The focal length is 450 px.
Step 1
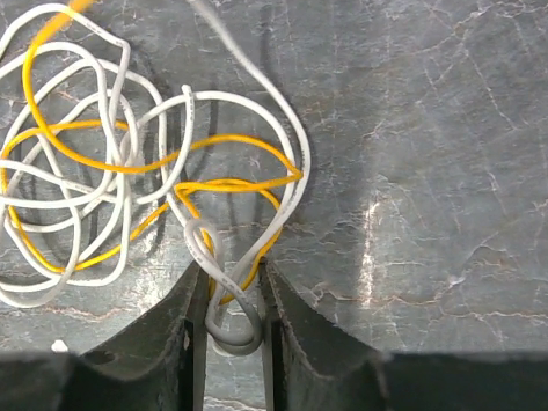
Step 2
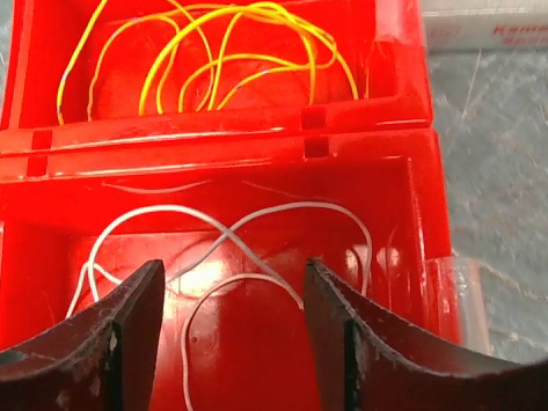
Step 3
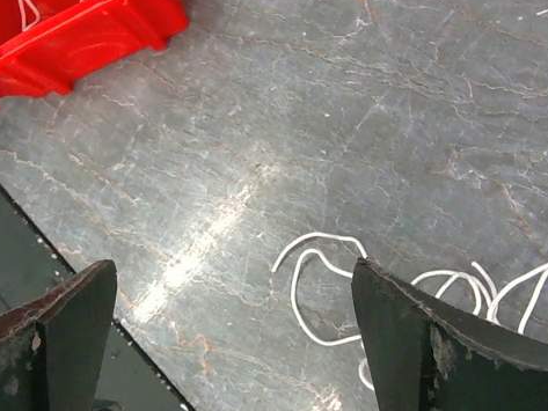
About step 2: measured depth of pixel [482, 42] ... 21.7 centimetres
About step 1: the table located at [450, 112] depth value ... 15.8 centimetres
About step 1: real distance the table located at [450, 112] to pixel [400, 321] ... 7.5 centimetres
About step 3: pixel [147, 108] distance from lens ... 35.0 centimetres
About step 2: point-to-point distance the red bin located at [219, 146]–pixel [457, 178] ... 11.5 centimetres
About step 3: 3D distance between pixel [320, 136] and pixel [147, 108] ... 13.7 centimetres
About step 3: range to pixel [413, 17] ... 31.7 centimetres
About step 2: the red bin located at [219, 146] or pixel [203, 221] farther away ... Pixel [203, 221]
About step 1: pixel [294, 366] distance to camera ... 6.8 centimetres
